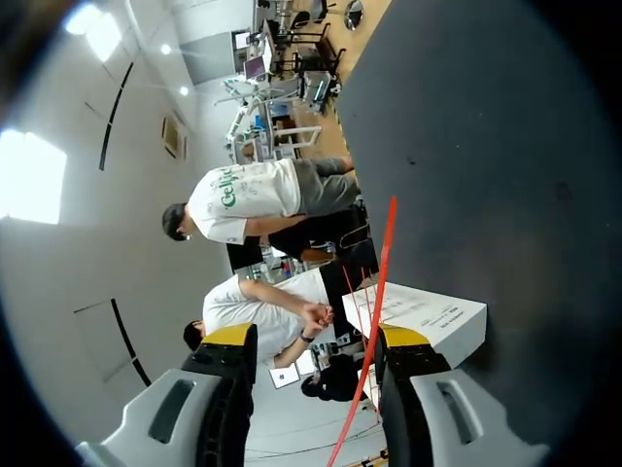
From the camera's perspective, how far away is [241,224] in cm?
98.1

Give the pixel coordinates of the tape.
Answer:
(384, 263)

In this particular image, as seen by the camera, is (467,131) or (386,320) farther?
(386,320)

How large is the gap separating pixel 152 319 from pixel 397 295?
2600 millimetres

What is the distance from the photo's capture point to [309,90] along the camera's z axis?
6.354ft

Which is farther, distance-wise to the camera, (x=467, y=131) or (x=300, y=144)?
(x=300, y=144)

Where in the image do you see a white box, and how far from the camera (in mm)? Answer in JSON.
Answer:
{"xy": [428, 316], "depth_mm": 222}

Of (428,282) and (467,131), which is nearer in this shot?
(467,131)

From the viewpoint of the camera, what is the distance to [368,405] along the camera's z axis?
2105 millimetres

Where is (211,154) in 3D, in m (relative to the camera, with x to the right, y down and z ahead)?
(-2.393, -1.903, 3.950)

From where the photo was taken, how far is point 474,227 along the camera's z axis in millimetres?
195

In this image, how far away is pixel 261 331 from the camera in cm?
82.5

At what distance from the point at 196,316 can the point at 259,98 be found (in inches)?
134.76

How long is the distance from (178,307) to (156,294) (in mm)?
543

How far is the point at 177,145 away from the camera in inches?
120.43

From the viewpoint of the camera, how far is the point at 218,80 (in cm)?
371.1

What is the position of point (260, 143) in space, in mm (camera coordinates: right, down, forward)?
(-1162, -1973, 3861)

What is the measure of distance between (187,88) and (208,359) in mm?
5795

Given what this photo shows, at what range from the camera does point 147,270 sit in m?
1.85
